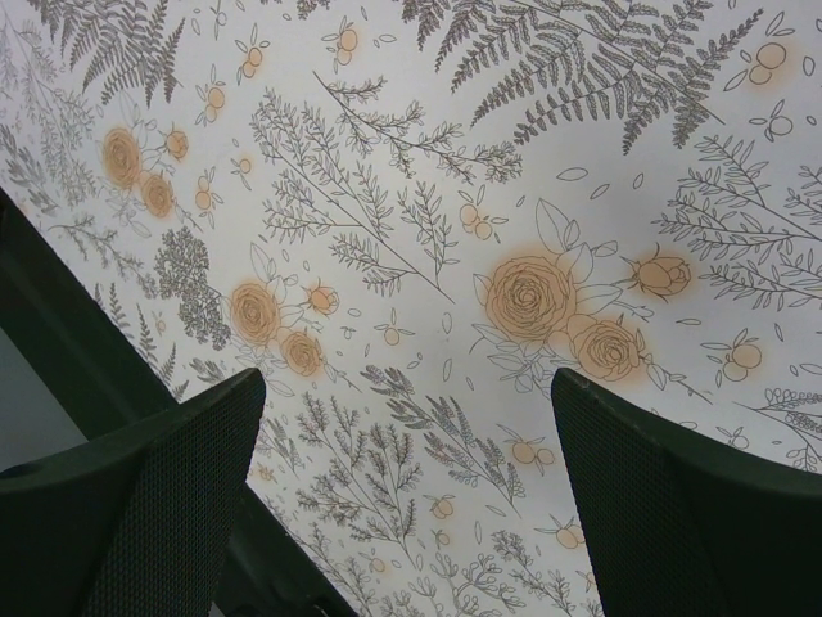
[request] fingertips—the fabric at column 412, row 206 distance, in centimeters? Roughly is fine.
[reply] 12
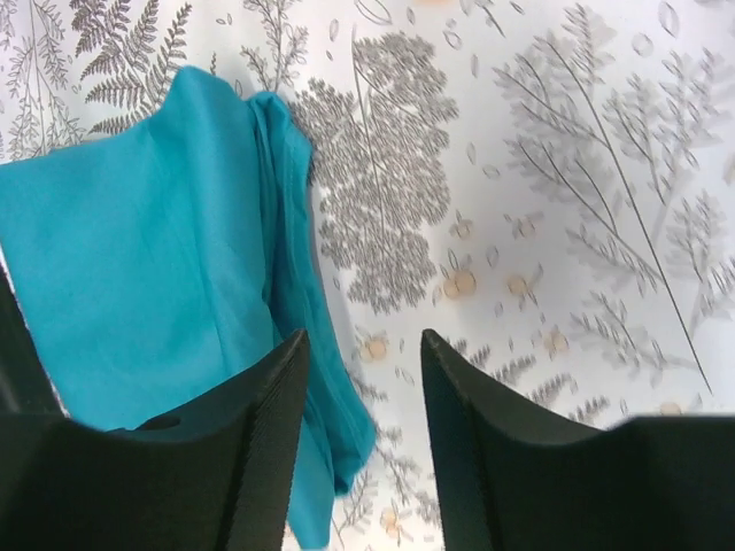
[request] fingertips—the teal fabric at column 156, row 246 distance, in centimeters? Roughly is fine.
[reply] 15
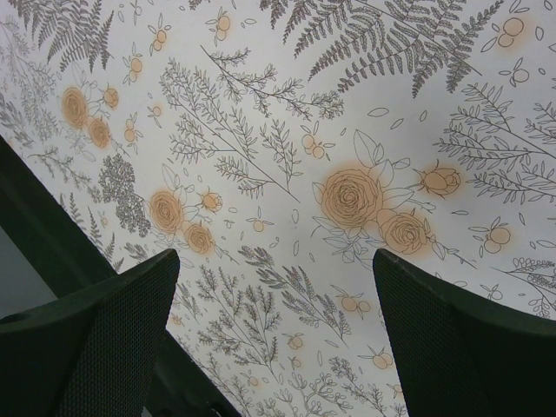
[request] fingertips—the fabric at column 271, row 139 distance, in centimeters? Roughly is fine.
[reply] 12
